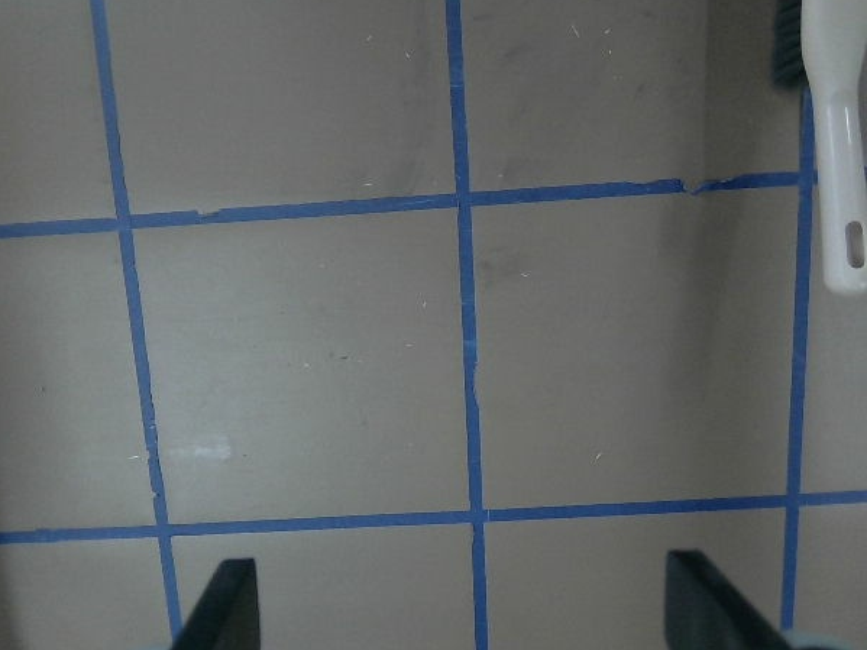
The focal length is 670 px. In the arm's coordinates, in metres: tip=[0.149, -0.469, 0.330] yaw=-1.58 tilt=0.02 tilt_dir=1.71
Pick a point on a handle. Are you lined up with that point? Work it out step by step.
Handle: pixel (840, 149)
Where the gripper would land: (437, 359)
Gap right in the picture ~ 0.242 m
Gap up in the picture ~ 0.133 m
Picture right, in the arm's axes = (cos(yaw), sin(yaw)) = (cos(-1.58), sin(-1.58)) = (-0.009, -1.000)
Picture up, in the arm's axes = (-sin(yaw), cos(yaw)) = (1.000, -0.009)
Move = gap right * picture right + gap up * picture up = 0.242 * (-0.009, -1.000) + 0.133 * (1.000, -0.009) = (0.131, -0.243) m
Goal = tip + move = (0.149, -0.469) + (0.131, -0.243) = (0.280, -0.712) m
Distance to move = sqrt(0.131**2 + (-0.243)**2) = 0.276 m
Lined up (within 0.02 m)? 0.276 >= 0.02, so no
